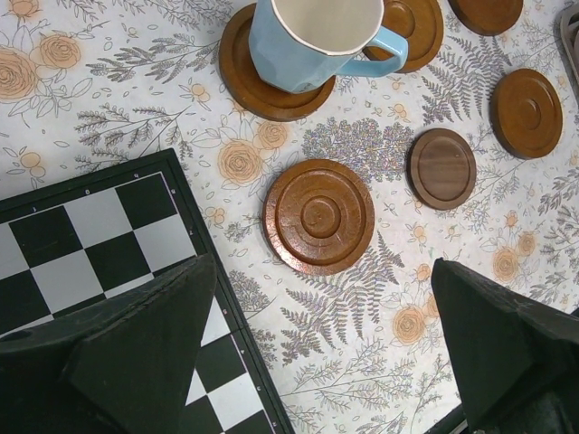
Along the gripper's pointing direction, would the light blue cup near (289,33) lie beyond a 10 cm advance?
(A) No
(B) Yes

(B)

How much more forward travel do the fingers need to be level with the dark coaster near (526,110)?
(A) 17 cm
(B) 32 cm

(B)

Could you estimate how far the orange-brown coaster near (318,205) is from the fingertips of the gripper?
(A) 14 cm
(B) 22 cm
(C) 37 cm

(B)

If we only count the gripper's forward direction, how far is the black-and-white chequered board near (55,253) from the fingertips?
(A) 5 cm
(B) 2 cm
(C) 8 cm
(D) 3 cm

(C)

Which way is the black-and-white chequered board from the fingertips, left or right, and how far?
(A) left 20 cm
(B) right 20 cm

(A)

